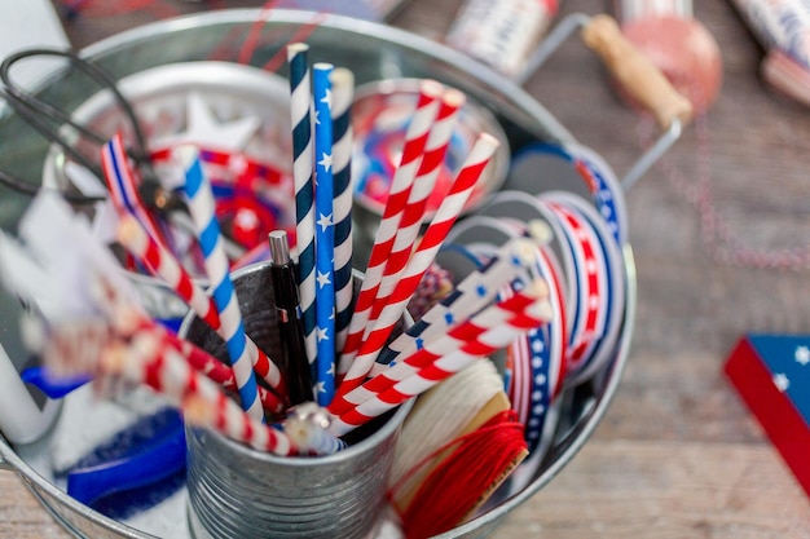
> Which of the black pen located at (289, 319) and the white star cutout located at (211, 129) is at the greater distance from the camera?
the white star cutout
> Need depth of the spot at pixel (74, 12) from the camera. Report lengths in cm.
It's about 77.4 cm away.
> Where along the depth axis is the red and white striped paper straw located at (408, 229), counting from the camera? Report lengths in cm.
I'd say 43.6 cm.
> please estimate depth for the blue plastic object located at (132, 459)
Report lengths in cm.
54.0 cm, roughly.
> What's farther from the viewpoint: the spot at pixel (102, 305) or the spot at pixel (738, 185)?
That would be the spot at pixel (738, 185).
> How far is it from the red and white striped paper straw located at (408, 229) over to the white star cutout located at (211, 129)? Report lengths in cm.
Roughly 28.4 cm in a straight line.
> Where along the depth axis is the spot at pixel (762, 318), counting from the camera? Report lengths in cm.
It's 70.4 cm away.
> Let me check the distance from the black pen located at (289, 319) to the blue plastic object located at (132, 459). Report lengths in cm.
That's roughly 13.4 cm.
